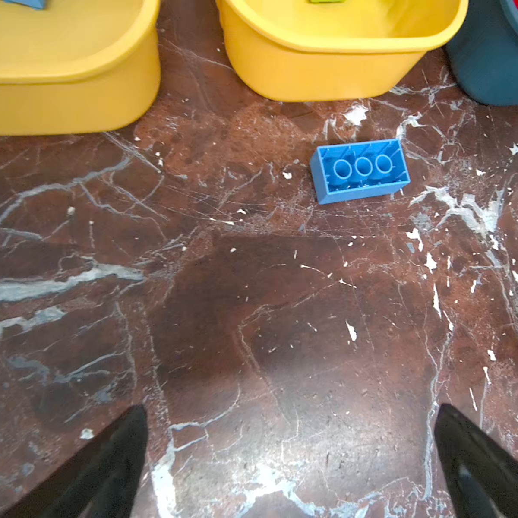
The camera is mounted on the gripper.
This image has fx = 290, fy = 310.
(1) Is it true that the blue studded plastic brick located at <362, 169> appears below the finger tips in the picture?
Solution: No.
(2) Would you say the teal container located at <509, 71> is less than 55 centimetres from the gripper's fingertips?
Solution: yes
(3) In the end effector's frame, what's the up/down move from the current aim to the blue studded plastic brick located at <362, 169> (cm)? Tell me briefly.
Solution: Looks like 4.7 centimetres up.
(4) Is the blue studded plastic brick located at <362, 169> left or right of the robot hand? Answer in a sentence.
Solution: For the blue studded plastic brick located at <362, 169>, it's right.
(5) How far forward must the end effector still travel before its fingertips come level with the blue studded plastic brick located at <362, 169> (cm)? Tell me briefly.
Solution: 15.0 centimetres forward.
